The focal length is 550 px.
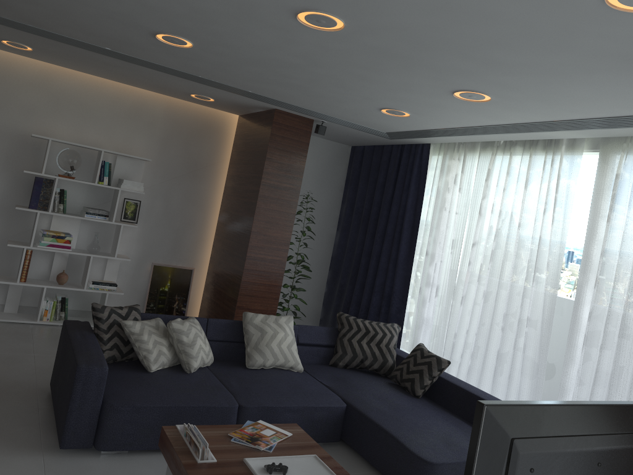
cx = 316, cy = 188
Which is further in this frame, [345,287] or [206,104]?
[345,287]

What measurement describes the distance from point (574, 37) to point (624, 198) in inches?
79.5

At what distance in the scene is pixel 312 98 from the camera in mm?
4725

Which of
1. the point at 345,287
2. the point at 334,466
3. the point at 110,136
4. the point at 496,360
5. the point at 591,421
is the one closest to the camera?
the point at 591,421

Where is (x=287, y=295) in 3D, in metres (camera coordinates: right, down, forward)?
(-0.35, 1.26, 6.48)

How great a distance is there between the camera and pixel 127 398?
319cm

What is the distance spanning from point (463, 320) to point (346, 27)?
3.28 meters

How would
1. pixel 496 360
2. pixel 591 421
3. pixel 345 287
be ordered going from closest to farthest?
pixel 591 421, pixel 496 360, pixel 345 287

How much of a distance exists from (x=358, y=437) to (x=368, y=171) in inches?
143

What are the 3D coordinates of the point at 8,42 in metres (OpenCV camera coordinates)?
(-2.72, -1.29, 4.83)

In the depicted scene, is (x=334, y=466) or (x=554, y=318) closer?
(x=334, y=466)

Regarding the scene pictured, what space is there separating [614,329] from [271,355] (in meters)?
2.50

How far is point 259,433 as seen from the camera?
2.94 metres

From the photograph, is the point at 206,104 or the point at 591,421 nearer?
the point at 591,421

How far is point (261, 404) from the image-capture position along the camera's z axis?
3548 millimetres

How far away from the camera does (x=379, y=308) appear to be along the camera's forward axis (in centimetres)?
611

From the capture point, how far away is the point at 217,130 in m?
6.45

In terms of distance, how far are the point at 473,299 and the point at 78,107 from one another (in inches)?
174

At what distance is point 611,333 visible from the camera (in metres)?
3.85

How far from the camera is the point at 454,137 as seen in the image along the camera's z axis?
5.25 metres

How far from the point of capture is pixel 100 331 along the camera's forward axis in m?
3.68

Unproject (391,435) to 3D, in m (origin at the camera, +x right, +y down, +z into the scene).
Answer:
(0.48, 1.56, 3.45)

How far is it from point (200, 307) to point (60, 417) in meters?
3.15
